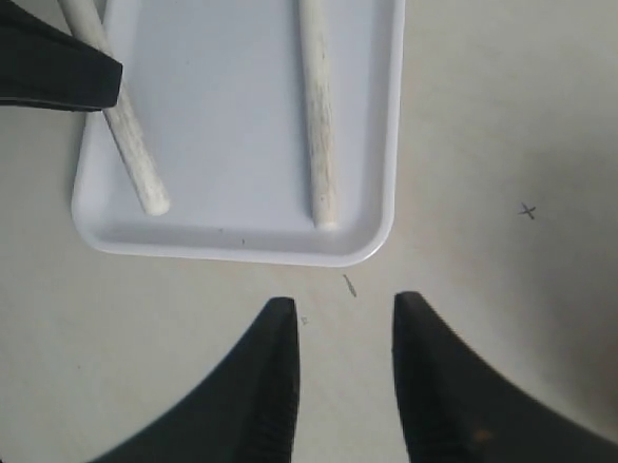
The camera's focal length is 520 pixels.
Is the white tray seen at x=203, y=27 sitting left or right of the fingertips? Left
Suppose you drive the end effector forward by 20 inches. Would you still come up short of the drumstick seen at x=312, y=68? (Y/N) N
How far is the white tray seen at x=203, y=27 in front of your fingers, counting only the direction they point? 10 inches
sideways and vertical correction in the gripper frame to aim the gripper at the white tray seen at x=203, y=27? Left 3 inches, up 2 inches
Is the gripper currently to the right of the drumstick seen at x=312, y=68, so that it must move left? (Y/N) Y
